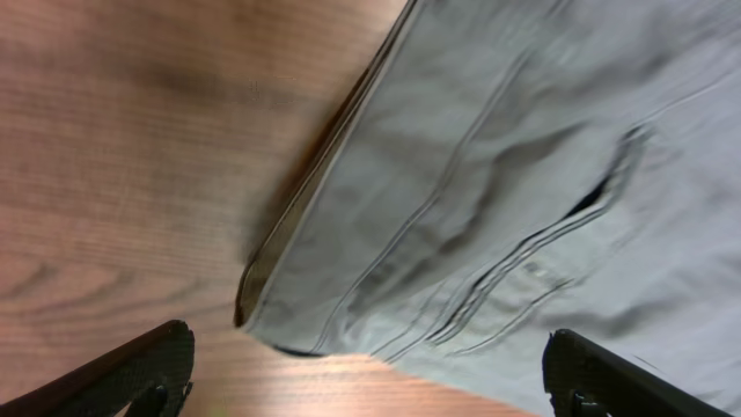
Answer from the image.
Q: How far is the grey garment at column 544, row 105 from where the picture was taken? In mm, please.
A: Estimated at 136 millimeters.
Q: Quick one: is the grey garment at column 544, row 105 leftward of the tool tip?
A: No
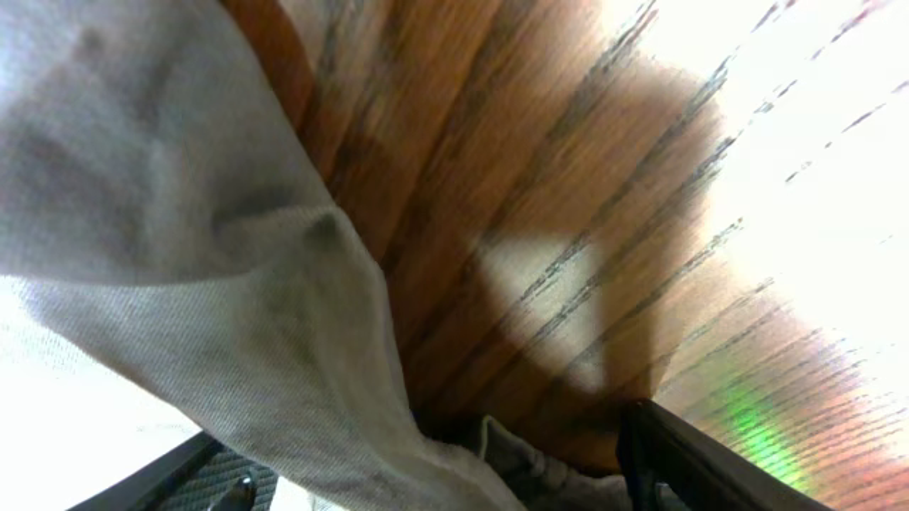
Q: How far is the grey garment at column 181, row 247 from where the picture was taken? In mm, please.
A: Estimated at 56 millimeters.
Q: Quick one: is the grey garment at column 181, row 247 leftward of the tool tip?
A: Yes
